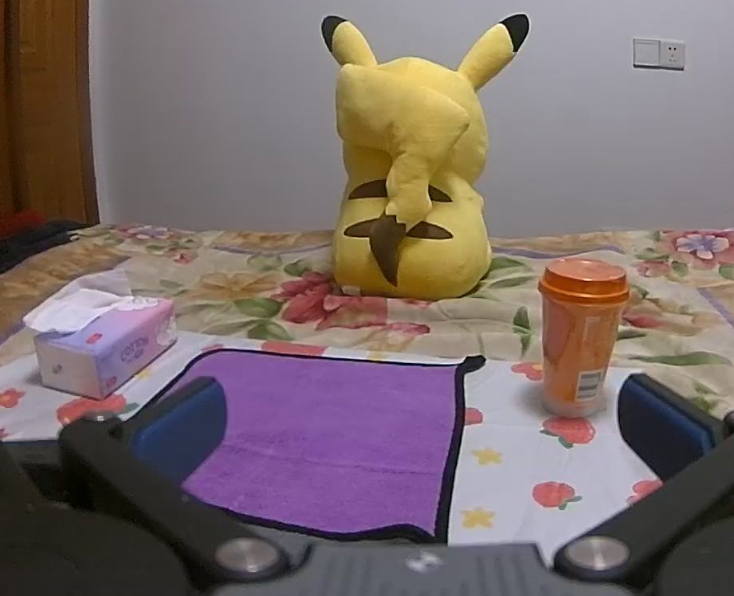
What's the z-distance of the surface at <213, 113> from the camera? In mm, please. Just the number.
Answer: 1925
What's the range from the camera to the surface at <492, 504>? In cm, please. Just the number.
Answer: 41.1
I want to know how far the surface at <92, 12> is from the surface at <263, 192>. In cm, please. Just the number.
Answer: 99.5
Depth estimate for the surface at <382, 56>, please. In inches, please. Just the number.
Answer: 69.0
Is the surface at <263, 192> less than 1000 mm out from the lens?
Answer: nope
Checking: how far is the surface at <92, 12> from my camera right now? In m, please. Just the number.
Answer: 1.891
